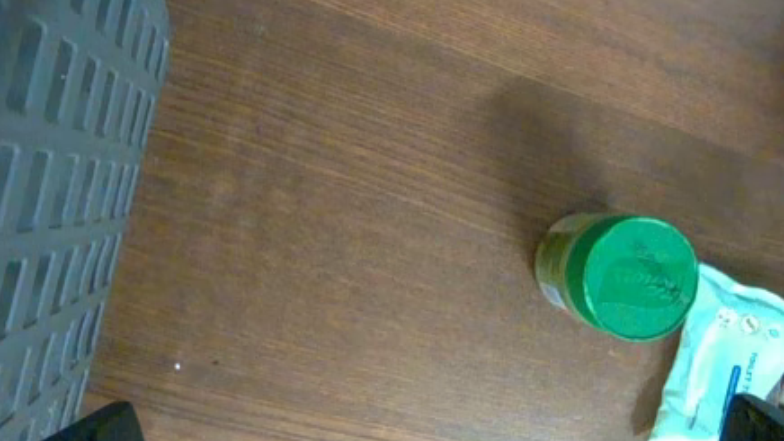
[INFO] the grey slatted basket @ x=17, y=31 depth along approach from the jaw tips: 3.8 inches
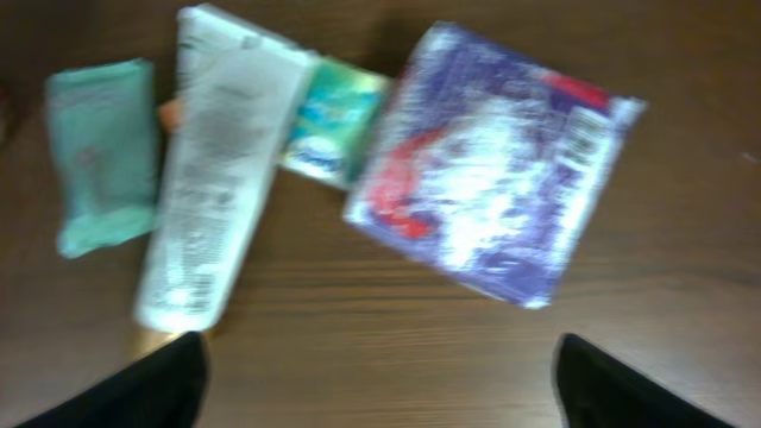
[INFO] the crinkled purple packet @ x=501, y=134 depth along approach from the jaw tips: 5.1 inches
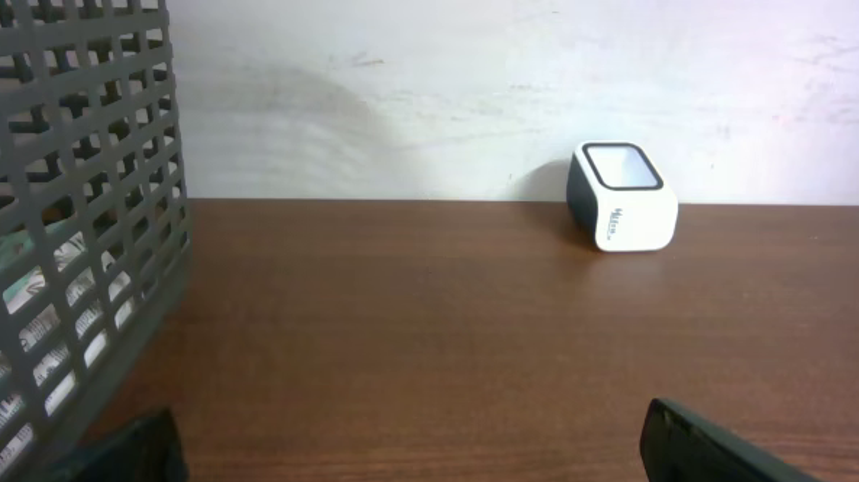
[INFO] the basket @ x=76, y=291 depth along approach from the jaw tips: 5.8 inches
